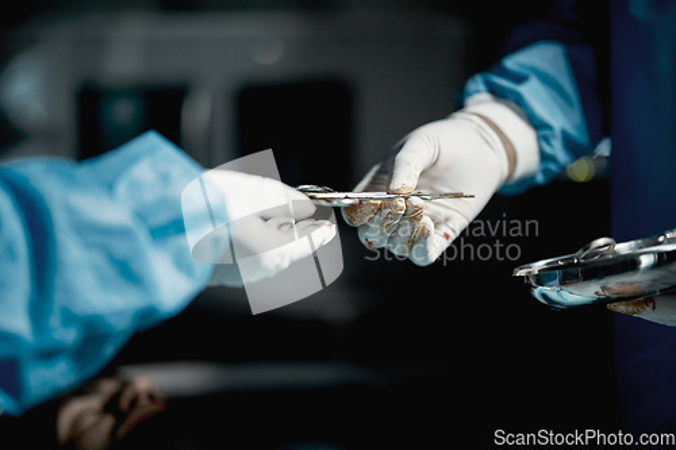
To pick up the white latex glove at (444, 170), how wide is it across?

~93 millimeters

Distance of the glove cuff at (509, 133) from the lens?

~583 millimeters

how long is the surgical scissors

~125 millimeters

